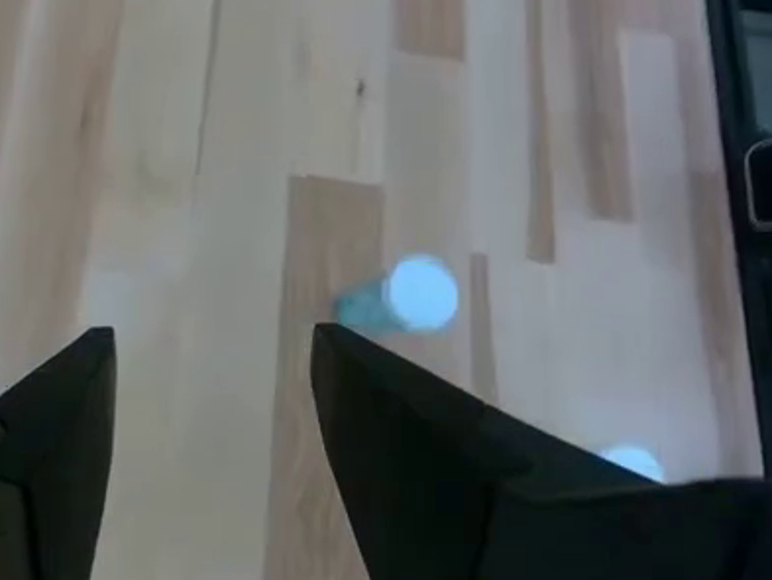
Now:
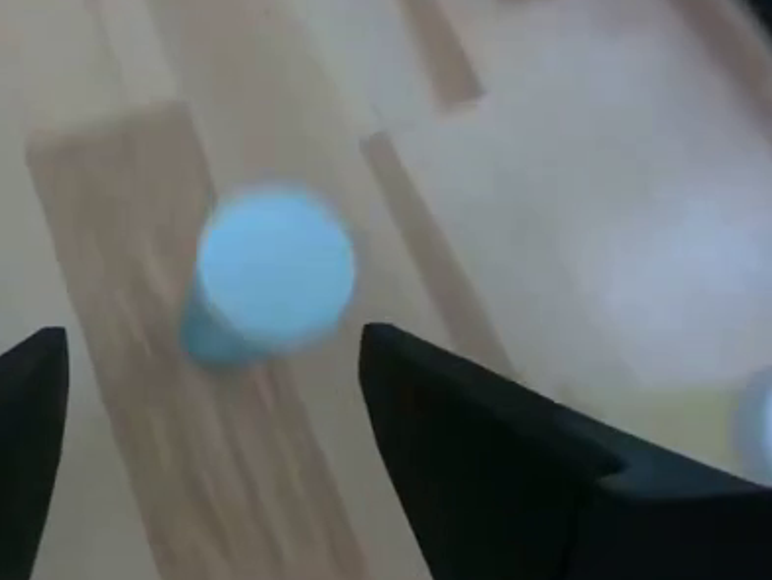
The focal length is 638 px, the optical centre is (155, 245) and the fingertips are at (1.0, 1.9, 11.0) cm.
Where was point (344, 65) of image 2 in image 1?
[482, 208]
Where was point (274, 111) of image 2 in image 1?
[431, 216]
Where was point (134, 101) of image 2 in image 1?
[358, 176]
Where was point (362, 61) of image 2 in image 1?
[493, 211]
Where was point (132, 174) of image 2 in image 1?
[340, 215]
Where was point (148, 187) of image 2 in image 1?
[346, 227]
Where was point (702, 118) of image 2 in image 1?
[675, 339]
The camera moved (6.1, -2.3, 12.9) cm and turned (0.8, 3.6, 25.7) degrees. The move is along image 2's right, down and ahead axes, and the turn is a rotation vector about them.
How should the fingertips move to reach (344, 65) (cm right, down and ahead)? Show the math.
In image 1: (482, 208)
Lens distortion: small
Corrected for the turn = (482, 208) rotated by (-0.8, -3.6, -25.7) degrees = (389, 92)
Disparity in x = 389 - 344 = 45 px
Pixels from centre = 389 - 155 = 234 px
Depth = (focal length × move right - pixels from centre × move ahead) / disparity = (638 × 6.1 - 234 × 12.9) / 45 = (3891.8 - 3018.6) / 45 = 873.2 / 45 = 19.4 cm
Right of the camera = (x - centre x) × depth / focal length = (344 - 155) × 19.4 / 638 = 5.7 cm
Down from the camera = (y - centre y) × depth / focal length = (65 - 245) × 19.4 / 638 = -5.5 cm
Offset = (right, down, depth) - fingertips = (5.7, -5.5, 19.4) - (1.0, 1.9, 11.0) = (4.7, -7.4, 8.4) cm
Between the fingers? no
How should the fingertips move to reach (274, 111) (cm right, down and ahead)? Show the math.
In image 1: (431, 216)
Lens distortion: small
Corrected for the turn = (431, 216) rotated by (-0.8, -3.6, -25.7) degrees = (349, 120)
Disparity in x = 349 - 274 = 75 px
Pixels from centre = 349 - 155 = 194 px
Depth = (focal length × move right - pixels from centre × move ahead) / disparity = (638 × 6.1 - 194 × 12.9) / 75 = (3891.8 - 2502.6) / 75 = 1389.2 / 75 = 18.5 cm
Right of the camera = (x - centre x) × depth / focal length = (274 - 155) × 18.5 / 638 = 3.5 cm
Down from the camera = (y - centre y) × depth / focal length = (111 - 245) × 18.5 / 638 = -3.9 cm
Offset = (right, down, depth) - fingertips = (3.5, -3.9, 18.5) - (1.0, 1.9, 11.0) = (2.5, -5.8, 7.5) cm
Between the fingers? no
